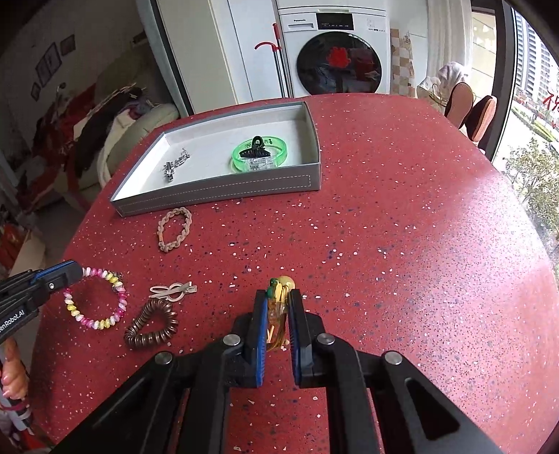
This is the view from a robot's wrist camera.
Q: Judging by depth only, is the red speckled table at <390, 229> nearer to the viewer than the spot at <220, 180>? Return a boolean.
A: True
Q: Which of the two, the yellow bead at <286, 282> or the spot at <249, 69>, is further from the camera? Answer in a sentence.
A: Ranking the yellow bead at <286, 282> and the spot at <249, 69> by depth, the farther comes out as the spot at <249, 69>.
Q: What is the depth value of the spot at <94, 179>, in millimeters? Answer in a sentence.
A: The spot at <94, 179> is at a depth of 889 mm.
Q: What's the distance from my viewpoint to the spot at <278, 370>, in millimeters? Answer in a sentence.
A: The spot at <278, 370> is at a depth of 131 mm.
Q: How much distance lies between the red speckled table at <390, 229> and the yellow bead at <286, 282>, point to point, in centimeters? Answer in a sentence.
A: The red speckled table at <390, 229> and the yellow bead at <286, 282> sit about 12.3 cm from each other.
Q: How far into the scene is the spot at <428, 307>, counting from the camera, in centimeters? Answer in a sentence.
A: The spot at <428, 307> appears at a camera distance of 13.9 cm.
